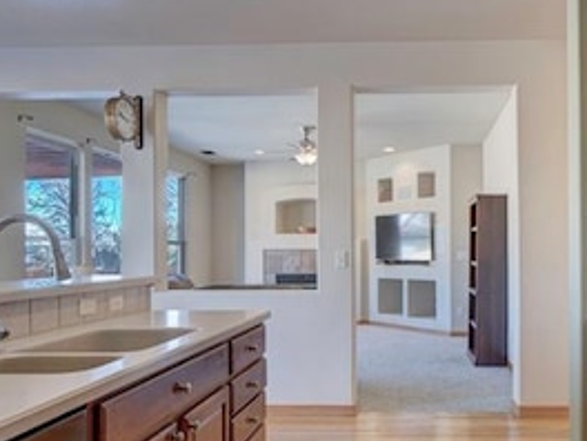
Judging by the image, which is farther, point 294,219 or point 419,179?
point 294,219

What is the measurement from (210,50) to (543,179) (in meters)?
2.59

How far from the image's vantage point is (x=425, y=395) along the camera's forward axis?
4397mm

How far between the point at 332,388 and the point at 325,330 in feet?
1.36

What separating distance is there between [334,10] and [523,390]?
2.81 meters

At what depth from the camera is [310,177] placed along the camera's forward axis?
9079 millimetres

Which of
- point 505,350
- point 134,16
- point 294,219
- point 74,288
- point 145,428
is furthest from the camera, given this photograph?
point 294,219

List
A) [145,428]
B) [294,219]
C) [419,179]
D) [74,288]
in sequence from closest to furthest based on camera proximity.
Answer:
1. [145,428]
2. [74,288]
3. [419,179]
4. [294,219]

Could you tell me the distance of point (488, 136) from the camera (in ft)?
22.3

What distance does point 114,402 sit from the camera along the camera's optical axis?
148 centimetres

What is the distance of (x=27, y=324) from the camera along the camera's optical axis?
2239mm

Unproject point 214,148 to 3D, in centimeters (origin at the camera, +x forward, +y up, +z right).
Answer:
(830, 99, -98)

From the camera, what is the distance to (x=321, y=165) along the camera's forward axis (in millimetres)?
4085

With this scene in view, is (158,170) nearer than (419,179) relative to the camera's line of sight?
Yes

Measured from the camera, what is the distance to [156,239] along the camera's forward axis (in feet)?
14.8

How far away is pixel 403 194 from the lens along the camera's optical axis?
8356 mm

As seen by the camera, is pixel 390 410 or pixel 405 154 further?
pixel 405 154

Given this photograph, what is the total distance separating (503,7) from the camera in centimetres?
334

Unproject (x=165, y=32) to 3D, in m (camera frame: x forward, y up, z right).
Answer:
(4.21, 1.28, -0.81)

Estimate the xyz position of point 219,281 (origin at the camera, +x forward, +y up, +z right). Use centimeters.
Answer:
(975, -104, -110)

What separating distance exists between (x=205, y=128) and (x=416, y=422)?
4.48m

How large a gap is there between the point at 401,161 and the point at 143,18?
5.21 metres

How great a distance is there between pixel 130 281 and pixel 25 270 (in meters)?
3.38
